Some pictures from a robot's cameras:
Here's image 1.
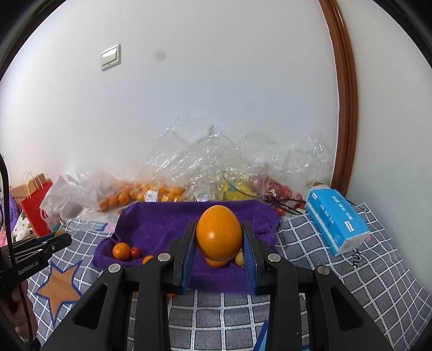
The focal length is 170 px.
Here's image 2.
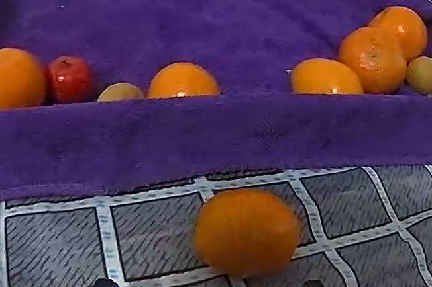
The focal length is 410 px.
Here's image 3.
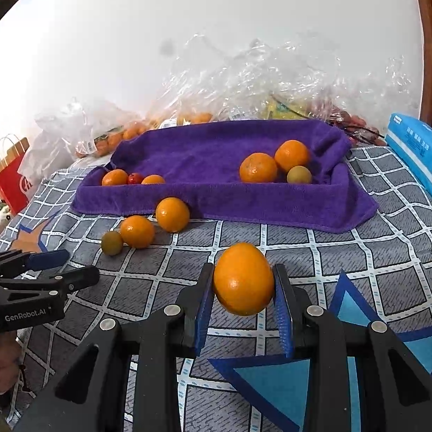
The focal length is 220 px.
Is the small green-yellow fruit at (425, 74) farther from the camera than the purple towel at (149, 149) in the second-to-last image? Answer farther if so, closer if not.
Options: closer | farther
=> farther
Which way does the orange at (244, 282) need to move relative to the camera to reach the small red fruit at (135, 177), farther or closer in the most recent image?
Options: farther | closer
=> farther
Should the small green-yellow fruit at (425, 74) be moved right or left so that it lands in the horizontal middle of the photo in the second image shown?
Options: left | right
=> left
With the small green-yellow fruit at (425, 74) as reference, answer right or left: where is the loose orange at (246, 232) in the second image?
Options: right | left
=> left
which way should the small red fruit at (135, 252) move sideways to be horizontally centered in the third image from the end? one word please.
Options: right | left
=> right
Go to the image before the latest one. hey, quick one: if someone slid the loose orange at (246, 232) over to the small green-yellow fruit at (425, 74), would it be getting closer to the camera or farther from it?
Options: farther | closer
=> farther
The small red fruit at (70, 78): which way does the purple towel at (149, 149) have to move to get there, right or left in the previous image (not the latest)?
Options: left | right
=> left
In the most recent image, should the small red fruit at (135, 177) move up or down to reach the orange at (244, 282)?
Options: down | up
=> down
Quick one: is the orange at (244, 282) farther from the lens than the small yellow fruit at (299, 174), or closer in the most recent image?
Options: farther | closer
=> closer
